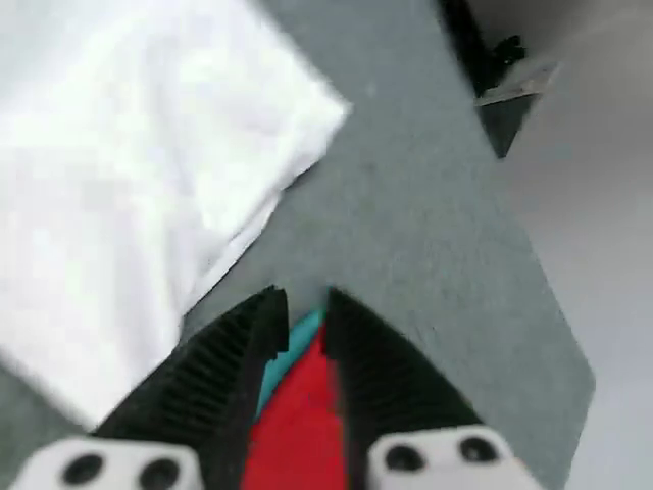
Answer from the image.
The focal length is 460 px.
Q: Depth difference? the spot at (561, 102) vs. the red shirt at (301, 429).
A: ~69.1 cm
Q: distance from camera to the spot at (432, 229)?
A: ~37.2 cm
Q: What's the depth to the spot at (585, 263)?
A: ~71.1 cm
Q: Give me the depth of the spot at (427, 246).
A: ~36.7 cm
